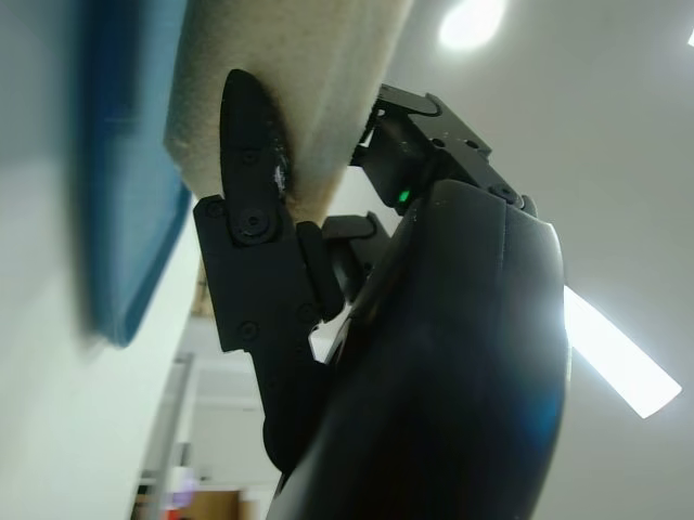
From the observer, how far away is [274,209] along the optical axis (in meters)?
0.078

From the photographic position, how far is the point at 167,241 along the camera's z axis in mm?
280

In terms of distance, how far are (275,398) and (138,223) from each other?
0.169m

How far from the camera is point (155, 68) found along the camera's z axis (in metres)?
0.141

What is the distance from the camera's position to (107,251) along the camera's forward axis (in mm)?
147

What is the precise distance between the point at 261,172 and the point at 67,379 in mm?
164

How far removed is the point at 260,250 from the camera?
7.6 cm

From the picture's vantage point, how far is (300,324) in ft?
0.238

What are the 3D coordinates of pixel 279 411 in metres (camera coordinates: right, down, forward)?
(-0.012, 0.033, 0.068)

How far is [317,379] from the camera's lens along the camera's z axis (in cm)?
6.9

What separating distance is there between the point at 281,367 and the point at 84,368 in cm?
17.4

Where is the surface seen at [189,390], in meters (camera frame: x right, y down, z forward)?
(-0.629, 0.585, 1.394)

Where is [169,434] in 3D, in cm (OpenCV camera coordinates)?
(-63.0, 68.6, 122.9)

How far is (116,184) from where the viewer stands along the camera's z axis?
0.462 feet

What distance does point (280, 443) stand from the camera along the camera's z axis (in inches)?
2.61
